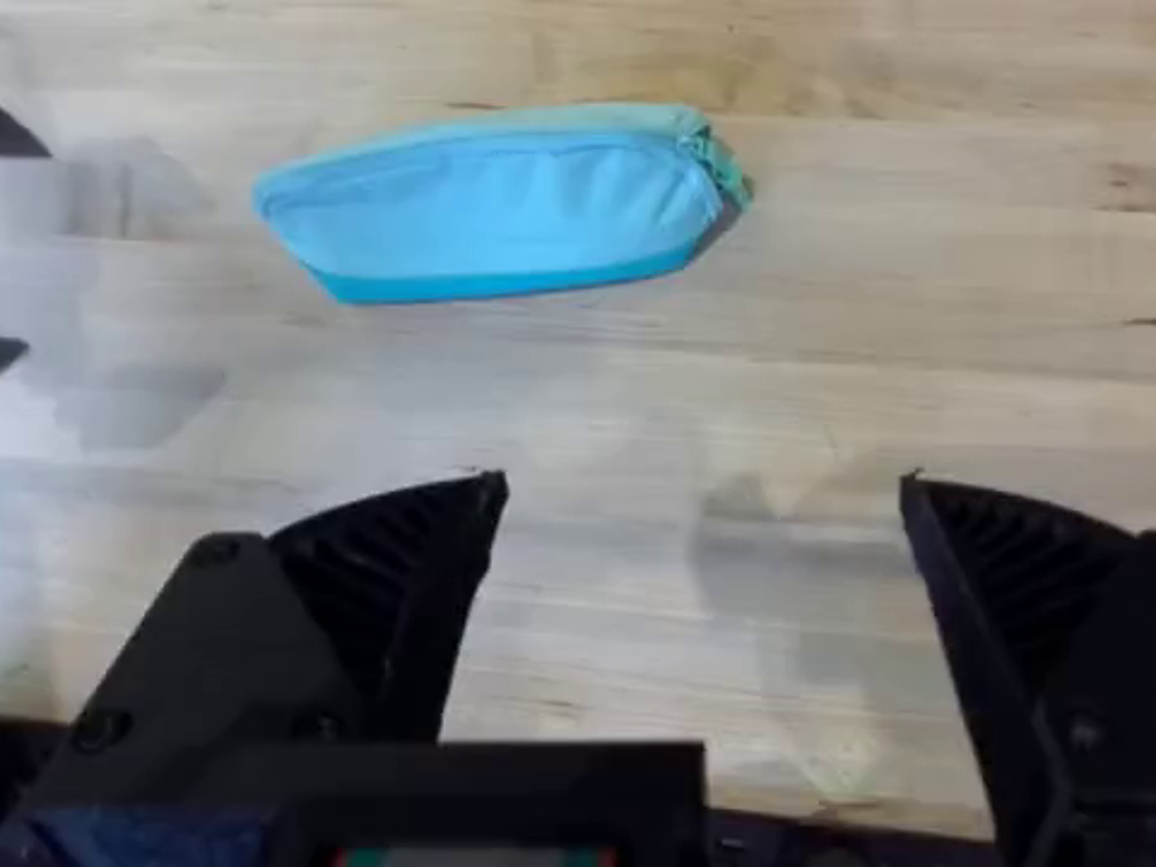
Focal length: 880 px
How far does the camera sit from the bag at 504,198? 43.6 centimetres
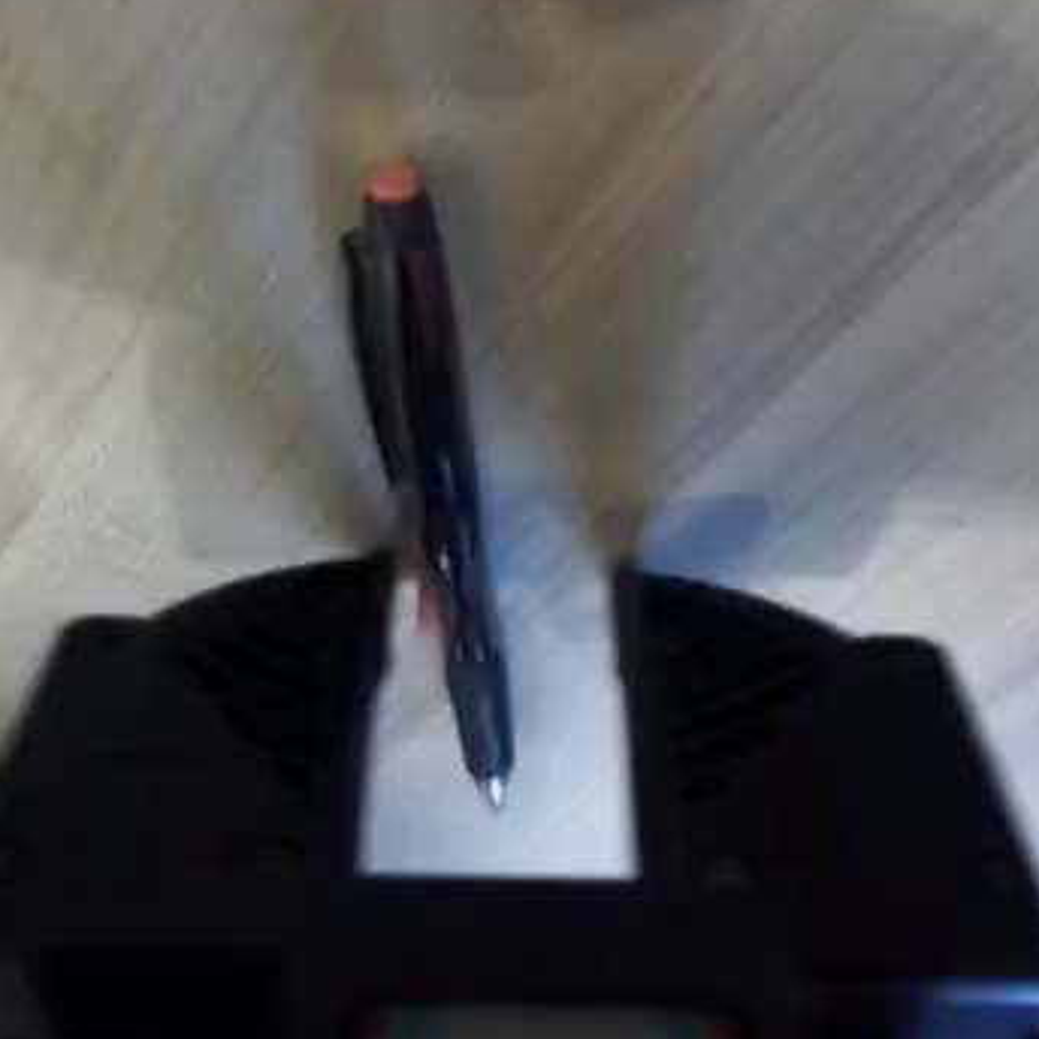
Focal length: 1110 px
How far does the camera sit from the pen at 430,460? 17.9 centimetres
